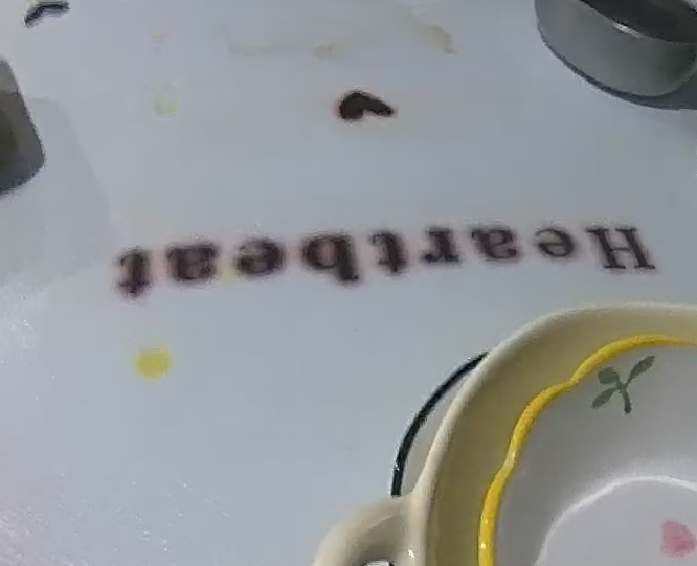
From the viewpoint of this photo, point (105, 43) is 413 millimeters away.
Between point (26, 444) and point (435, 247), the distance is 171 millimeters.
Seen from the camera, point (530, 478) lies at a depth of 176 millimeters.
